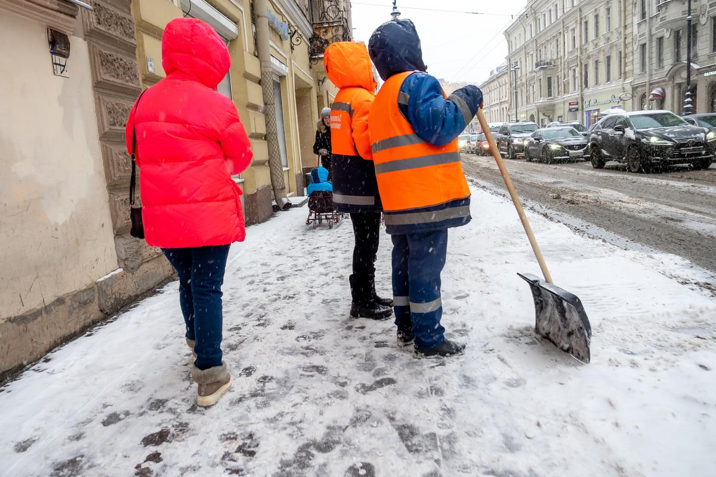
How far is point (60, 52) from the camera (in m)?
3.322
